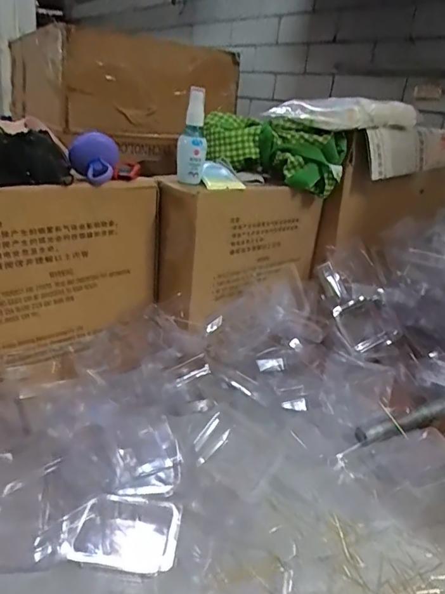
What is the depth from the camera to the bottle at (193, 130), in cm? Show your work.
Opposite edges: (196, 86), (188, 184)
Actual span across the line of sight ~ 13.0 cm
Apparent span = sqrt((196 - 188)**2 + (184 - 86)**2) = 98 px
Focal length ~ 470 px
Distance from the camera = focal length * actual span / apparent span = 470 * 13.0 / 98 = 62.3 cm
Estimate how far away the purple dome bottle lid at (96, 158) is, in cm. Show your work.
Opposite edges: (94, 131), (94, 185)
Actual span across the line of sight ~ 6.6 cm
Apparent span = 185 - 131 = 54 px
Distance from the camera = focal length * actual span / apparent span = 470 * 6.6 / 54 = 57.4 cm
